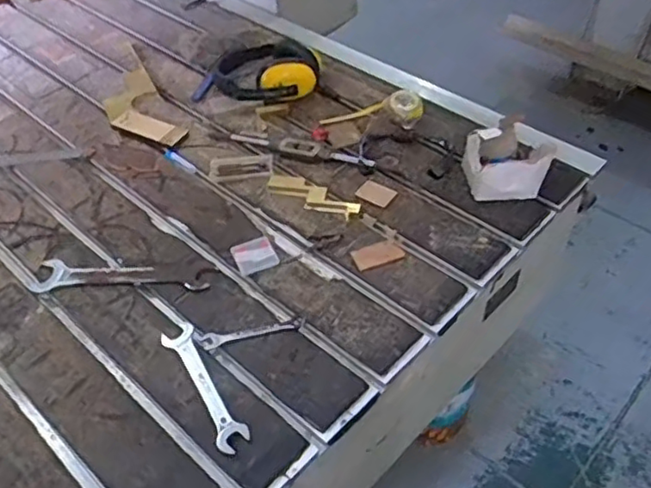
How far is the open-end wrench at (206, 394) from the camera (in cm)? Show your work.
Edge pixels: (165, 335), (230, 456)
Physical span across the line of sight ≈ 16.4 cm
Apparent span = √((230 − 165)² + (456 − 335)²) = 137 px
Focal length ≈ 640 px
Depth = focal length × physical span / apparent span = 640 × 16.4 / 137 = 76.6 cm
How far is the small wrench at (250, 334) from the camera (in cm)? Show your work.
Edge pixels: (197, 343), (302, 325)
Physical span across the line of sight ≈ 13.4 cm
Apparent span = √((302 − 197)² + (343 − 325)²) = 107 px
Depth = focal length × physical span / apparent span = 640 × 13.4 / 107 = 80.1 cm
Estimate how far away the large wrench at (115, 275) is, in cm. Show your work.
Edge pixels: (40, 270), (214, 270)
Physical span across the line of sight ≈ 24.0 cm
Apparent span = 214 − 40 = 174 px
Depth = focal length × physical span / apparent span = 640 × 24.0 / 174 = 88.3 cm
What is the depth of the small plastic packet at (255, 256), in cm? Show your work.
Edge pixels: (235, 263), (275, 249)
Physical span across the line of sight ≈ 6.0 cm
Apparent span = √((275 − 235)² + (263 − 249)²) = 42 px
Depth = focal length × physical span / apparent span = 640 × 6.0 / 42 = 91.4 cm
